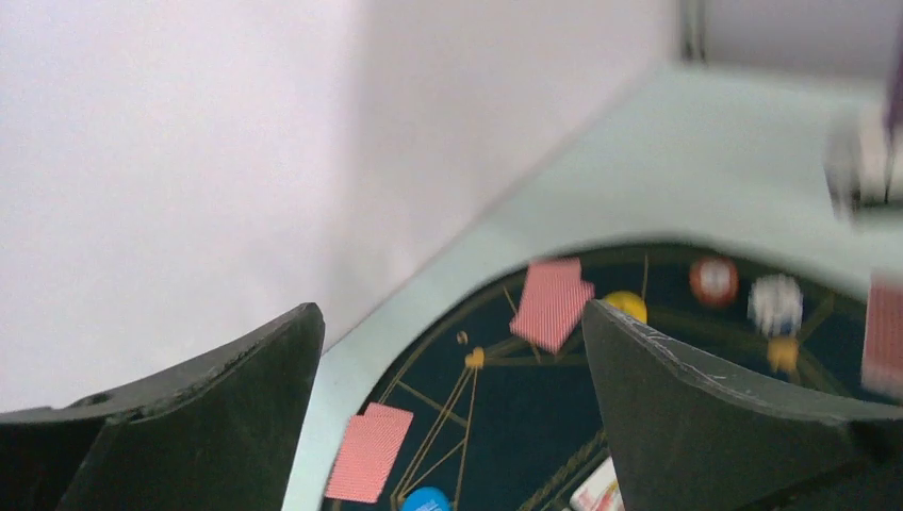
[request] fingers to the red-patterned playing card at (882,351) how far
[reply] 42.1cm
